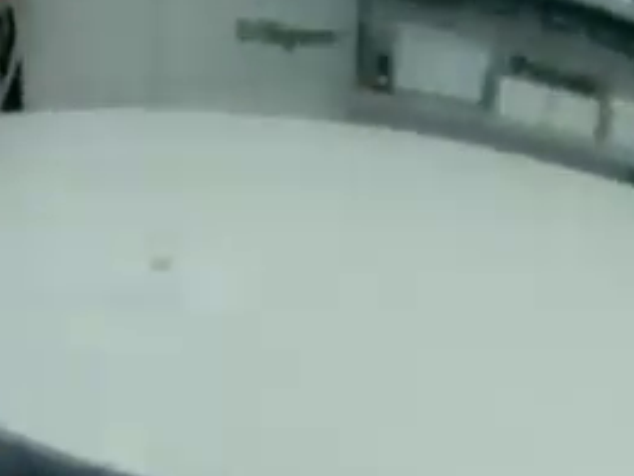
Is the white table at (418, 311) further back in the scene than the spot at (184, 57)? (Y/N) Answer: N
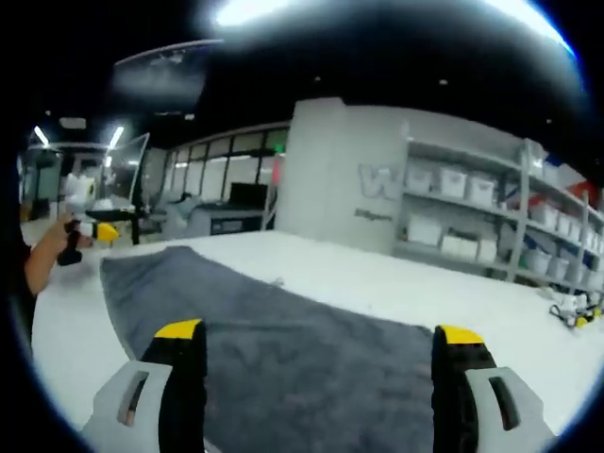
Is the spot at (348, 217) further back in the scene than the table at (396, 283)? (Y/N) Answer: Y
